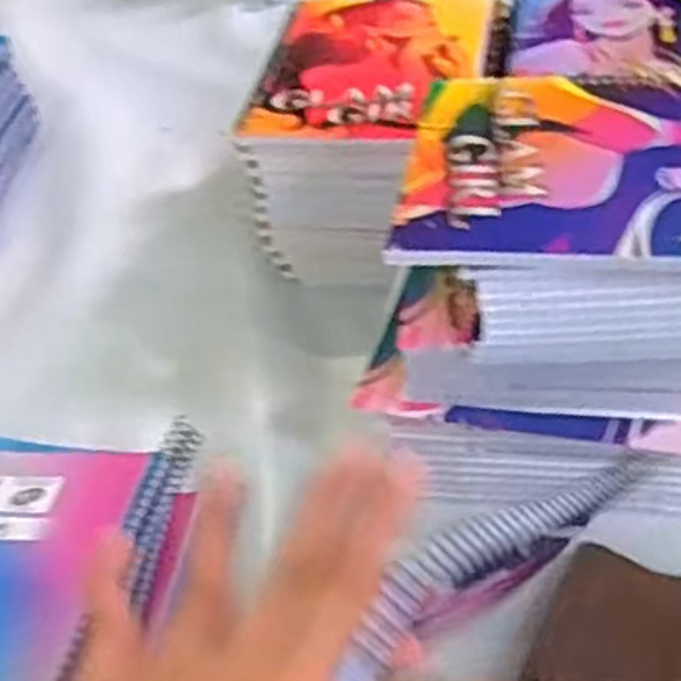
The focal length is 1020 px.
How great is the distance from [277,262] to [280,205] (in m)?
0.05

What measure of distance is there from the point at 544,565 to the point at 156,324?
0.32 metres

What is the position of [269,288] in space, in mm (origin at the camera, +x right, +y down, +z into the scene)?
(-49, -36, 710)

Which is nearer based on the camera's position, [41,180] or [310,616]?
[310,616]

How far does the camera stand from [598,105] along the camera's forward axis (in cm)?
49.9

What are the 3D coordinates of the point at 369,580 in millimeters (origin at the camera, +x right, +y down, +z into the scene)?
(8, 65, 278)

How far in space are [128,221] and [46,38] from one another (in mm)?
388

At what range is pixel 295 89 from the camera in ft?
2.23

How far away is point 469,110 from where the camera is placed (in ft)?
1.70

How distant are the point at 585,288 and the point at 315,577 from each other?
0.21 metres

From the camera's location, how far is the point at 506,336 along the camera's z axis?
0.45m

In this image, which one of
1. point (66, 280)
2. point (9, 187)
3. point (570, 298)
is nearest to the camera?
point (570, 298)

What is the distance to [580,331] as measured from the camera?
0.45 m

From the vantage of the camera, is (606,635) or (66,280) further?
(66,280)

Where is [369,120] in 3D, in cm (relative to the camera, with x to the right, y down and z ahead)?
(1.8, -13.9, 64.9)

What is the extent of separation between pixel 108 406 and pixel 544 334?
301mm

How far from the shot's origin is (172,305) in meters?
0.71

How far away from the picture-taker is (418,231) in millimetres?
450

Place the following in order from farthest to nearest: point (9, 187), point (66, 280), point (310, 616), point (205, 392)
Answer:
point (9, 187) → point (66, 280) → point (205, 392) → point (310, 616)

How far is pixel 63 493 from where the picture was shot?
523 millimetres

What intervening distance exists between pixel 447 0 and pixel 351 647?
0.60 meters

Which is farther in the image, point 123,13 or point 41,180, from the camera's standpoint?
point 123,13

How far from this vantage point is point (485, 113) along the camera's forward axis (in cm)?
51.1
